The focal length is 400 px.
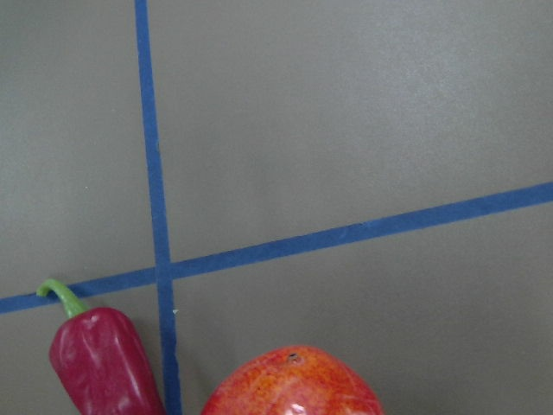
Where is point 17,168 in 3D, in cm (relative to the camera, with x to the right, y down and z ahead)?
(-19.0, -2.8, 29.1)

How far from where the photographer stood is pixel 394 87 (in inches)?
9.41

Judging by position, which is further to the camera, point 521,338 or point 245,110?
point 245,110

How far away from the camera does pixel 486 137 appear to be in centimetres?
21.9

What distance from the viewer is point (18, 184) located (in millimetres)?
287

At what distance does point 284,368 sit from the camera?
0.506 feet

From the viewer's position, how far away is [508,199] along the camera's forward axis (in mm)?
207

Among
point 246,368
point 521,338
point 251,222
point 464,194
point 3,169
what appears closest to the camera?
point 246,368

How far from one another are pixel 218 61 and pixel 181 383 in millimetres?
205

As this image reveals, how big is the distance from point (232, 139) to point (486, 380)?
19.2 cm

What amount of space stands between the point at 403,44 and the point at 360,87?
0.04 m

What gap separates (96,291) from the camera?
249mm

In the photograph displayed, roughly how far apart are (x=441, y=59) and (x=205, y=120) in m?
0.15

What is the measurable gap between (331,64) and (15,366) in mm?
276

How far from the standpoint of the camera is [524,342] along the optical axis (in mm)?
190

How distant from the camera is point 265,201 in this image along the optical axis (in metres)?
0.24

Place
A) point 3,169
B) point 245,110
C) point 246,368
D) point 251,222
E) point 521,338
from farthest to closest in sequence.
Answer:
1. point 3,169
2. point 245,110
3. point 251,222
4. point 521,338
5. point 246,368

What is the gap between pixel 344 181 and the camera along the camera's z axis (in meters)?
0.23

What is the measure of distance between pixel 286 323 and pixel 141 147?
0.497 feet

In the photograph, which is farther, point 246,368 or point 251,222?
point 251,222

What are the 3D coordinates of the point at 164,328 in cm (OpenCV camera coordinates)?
(-6.6, 7.2, 23.3)

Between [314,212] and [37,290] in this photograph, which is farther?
[37,290]

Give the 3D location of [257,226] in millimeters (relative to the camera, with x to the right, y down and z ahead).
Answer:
(-12, 12, 236)
